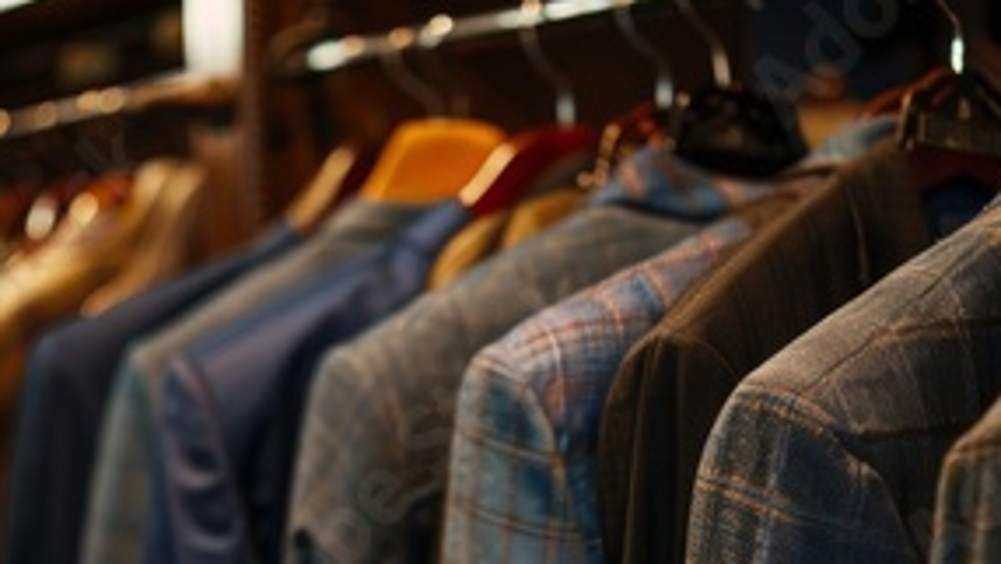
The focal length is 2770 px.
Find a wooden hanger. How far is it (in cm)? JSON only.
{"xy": [533, 145], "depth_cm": 252.9}
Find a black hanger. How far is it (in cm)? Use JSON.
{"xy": [729, 113], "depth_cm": 235.2}
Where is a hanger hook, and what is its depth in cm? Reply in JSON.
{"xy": [642, 43], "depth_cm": 247.5}
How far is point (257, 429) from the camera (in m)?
2.475
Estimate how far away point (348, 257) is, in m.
2.581
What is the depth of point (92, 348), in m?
2.681
